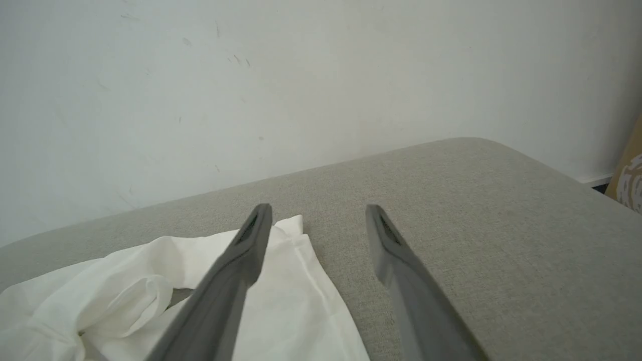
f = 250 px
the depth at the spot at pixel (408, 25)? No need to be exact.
46cm, roughly.
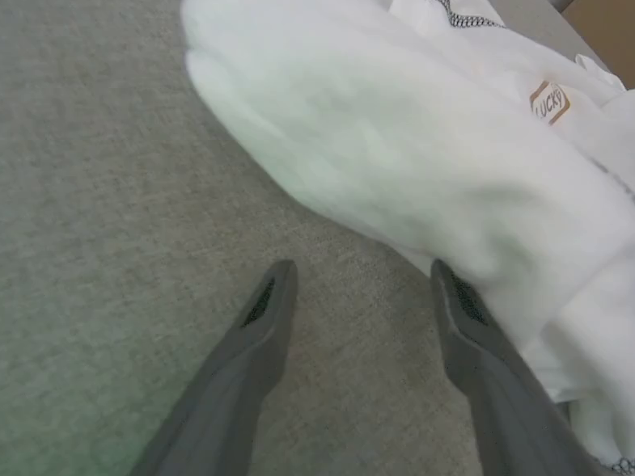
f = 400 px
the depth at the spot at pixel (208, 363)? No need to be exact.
8cm, roughly.
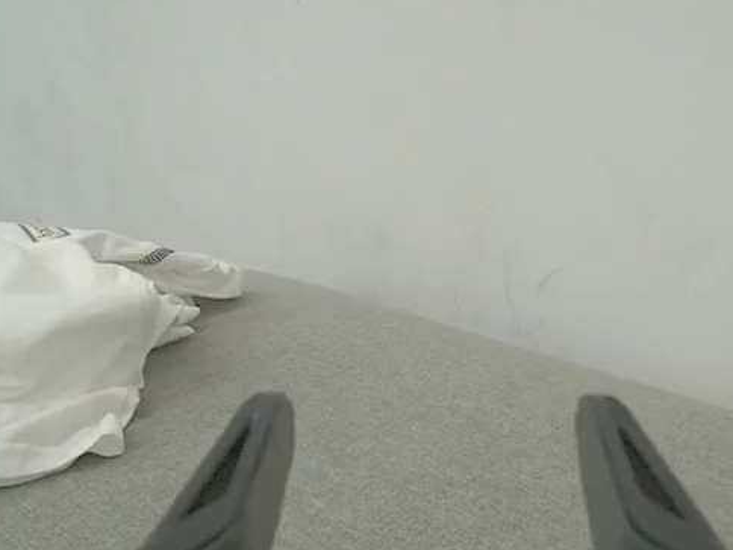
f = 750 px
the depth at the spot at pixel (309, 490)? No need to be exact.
33cm, roughly.
